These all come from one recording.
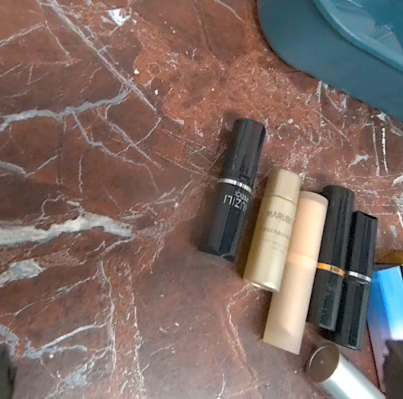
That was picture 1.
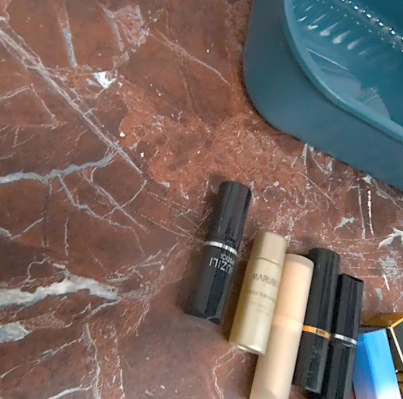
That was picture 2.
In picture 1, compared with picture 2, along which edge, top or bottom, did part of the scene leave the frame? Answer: top
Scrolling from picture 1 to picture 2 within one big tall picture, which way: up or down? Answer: up
